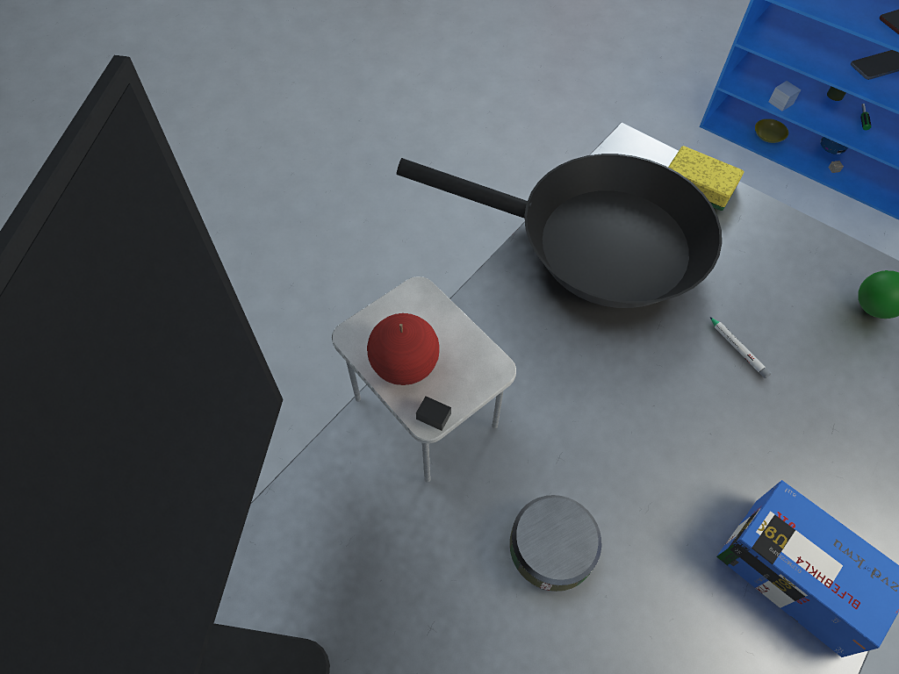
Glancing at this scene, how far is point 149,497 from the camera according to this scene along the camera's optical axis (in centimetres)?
40.2

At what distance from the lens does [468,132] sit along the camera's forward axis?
6.514ft

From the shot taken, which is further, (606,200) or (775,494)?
(606,200)

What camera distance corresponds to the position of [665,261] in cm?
85.7

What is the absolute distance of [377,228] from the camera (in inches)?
70.49

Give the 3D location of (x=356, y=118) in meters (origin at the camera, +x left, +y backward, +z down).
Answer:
(0.273, -2.014, -0.647)

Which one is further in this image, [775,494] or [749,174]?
[749,174]

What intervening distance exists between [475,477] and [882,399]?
0.47 m

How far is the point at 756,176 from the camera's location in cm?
189.9

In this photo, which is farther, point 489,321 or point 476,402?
point 489,321

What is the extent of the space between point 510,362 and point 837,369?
41.6 centimetres

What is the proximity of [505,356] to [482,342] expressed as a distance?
26 millimetres

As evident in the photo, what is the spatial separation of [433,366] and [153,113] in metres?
0.31

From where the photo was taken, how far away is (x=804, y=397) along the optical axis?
762 millimetres

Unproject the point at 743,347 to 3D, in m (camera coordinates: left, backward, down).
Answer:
(-0.338, -0.784, 0.013)

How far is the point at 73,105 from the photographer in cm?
203.4

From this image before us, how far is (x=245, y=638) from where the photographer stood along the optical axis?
0.62 meters
